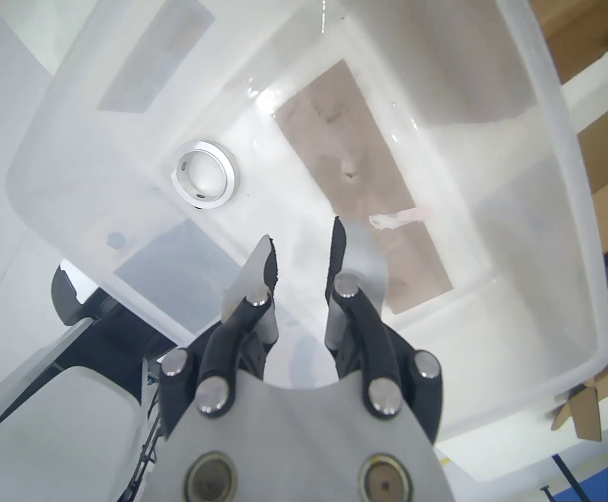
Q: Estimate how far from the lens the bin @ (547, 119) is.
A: 6.0 inches.
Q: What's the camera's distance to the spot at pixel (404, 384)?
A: 2.6 inches.
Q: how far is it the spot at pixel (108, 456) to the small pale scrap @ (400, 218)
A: 19.5 inches.
